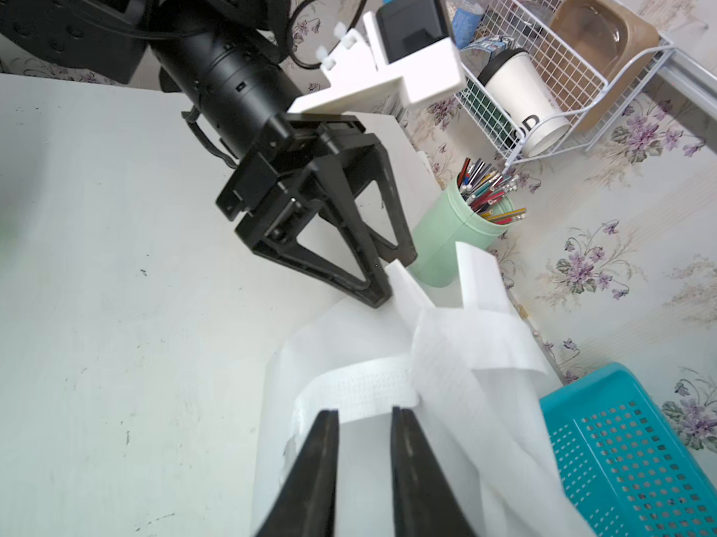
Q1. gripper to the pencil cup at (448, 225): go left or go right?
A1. right

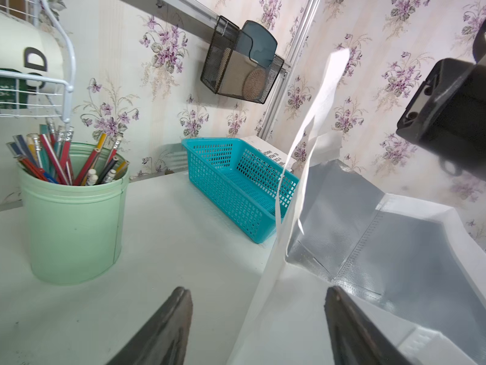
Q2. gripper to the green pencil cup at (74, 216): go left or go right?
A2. left

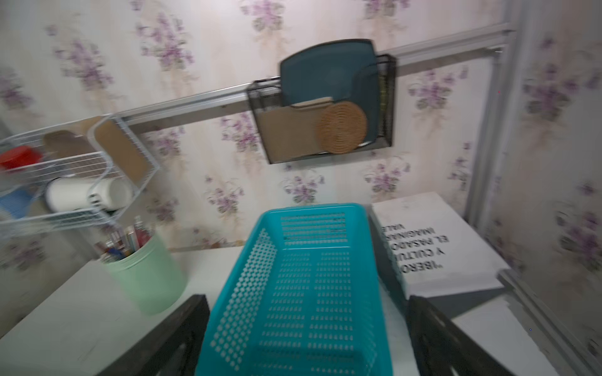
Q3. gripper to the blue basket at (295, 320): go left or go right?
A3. left

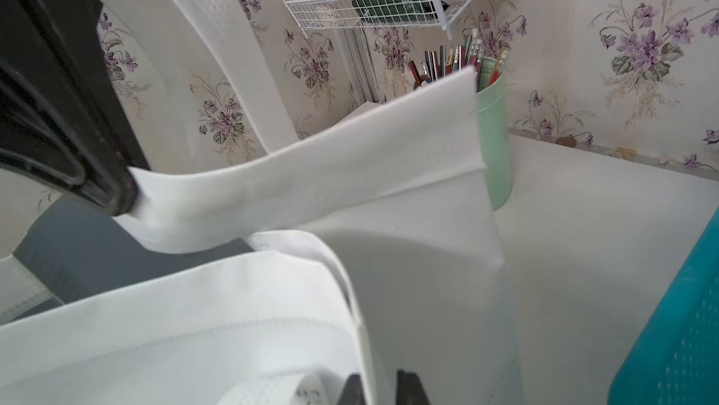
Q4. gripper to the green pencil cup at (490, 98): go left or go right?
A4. right

